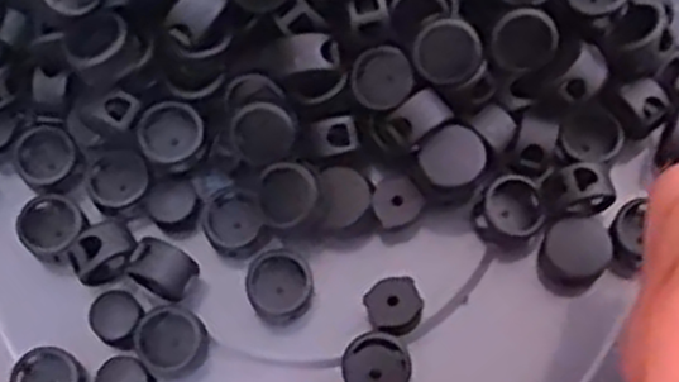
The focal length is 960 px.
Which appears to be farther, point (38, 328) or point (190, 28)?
point (38, 328)

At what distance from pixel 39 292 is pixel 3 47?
0.067 metres

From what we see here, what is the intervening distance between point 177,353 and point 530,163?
104 millimetres

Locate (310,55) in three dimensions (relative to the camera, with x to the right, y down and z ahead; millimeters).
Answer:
(-7, -34, 239)

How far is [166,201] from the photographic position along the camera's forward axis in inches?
10.03

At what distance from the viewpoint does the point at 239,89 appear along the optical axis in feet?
0.827

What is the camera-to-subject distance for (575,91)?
9.59 inches

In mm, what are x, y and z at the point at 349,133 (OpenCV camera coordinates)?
(3, -15, 249)

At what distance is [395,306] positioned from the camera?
240mm

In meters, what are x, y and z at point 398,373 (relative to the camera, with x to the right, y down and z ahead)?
(0.014, 0.044, 0.231)

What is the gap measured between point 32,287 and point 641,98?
6.73 inches

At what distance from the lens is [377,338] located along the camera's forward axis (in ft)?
0.777

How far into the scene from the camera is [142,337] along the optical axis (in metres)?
0.245

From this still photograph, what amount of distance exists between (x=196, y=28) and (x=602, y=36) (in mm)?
105

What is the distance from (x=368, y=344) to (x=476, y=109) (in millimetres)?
67

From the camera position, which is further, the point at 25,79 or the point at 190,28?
the point at 25,79

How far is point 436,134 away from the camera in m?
0.243

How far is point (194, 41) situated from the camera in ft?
0.770

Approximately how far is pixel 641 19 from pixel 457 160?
0.062m

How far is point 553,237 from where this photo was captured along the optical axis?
9.66 inches
